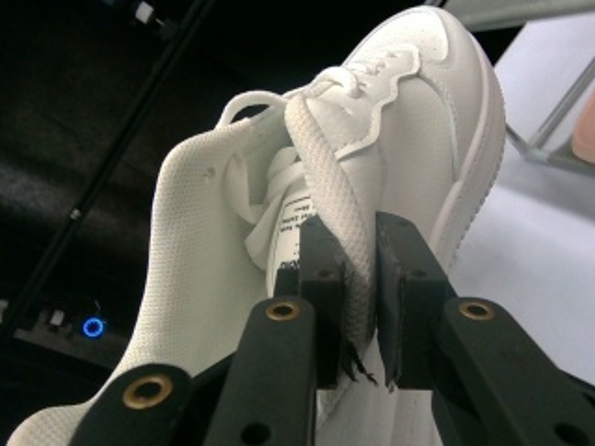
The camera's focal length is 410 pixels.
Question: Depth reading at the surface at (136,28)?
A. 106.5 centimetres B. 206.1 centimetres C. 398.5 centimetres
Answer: A.

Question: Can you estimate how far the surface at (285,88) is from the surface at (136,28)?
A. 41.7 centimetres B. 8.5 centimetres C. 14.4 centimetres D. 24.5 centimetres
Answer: A.

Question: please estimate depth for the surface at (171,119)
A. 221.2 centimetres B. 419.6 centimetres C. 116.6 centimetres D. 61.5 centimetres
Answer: C.

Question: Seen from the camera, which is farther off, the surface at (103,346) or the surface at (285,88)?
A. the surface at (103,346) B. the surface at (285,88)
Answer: A.

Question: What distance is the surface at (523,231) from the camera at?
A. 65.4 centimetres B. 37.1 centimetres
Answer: B.

